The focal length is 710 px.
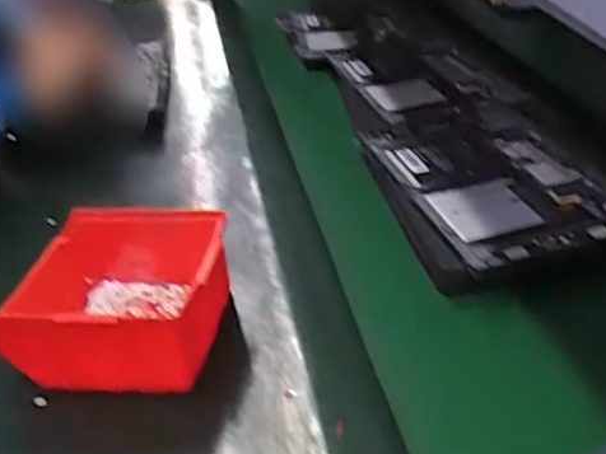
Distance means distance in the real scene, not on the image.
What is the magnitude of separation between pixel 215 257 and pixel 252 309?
4.8 centimetres

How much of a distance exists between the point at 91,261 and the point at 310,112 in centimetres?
36.9

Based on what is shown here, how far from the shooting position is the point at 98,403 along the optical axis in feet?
1.481

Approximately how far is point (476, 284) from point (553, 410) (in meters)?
0.115

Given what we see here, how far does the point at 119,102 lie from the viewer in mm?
822

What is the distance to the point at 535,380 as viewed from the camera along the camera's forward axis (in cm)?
51.9

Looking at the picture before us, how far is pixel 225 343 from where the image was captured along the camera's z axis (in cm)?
49.1

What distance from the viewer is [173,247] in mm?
517

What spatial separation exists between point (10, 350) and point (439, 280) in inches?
11.51

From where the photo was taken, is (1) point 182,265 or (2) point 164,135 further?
(2) point 164,135

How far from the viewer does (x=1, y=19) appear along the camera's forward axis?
945mm

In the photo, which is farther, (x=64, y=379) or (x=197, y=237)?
(x=197, y=237)

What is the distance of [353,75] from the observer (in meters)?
0.875

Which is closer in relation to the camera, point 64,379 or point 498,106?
point 64,379

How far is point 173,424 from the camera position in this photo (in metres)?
0.445

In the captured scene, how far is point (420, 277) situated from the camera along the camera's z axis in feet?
1.774

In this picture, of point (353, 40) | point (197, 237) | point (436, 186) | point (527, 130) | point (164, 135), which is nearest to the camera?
point (197, 237)

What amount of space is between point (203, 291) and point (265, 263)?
110mm

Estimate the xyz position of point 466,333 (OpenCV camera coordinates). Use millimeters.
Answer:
(121, 79, 517)

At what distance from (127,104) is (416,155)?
1.141ft

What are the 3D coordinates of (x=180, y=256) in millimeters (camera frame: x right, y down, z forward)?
(-88, 21, 520)

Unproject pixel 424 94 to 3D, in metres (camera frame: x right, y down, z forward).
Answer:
(0.139, -0.151, 0.800)

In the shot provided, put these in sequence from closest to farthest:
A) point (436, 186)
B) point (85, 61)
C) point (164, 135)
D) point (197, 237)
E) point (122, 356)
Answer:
point (122, 356)
point (197, 237)
point (436, 186)
point (164, 135)
point (85, 61)
